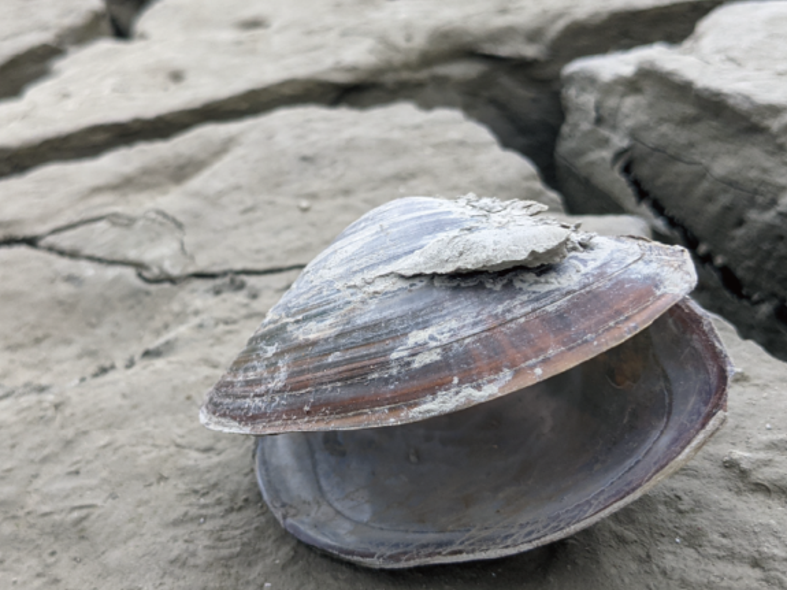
depth of the raised rock slab at (357, 44)	0.391m
the point at (568, 440) range from camera	0.201m
the mussel shell at (431, 327) observed depth	0.186m
point-to-point distance the mussel shell at (431, 327)–the raised rock slab at (357, 44)	0.222m
farther from camera (the point at (300, 392) vs the point at (383, 54))	The point at (383, 54)
the point at (11, 144) distance from lens	0.373m
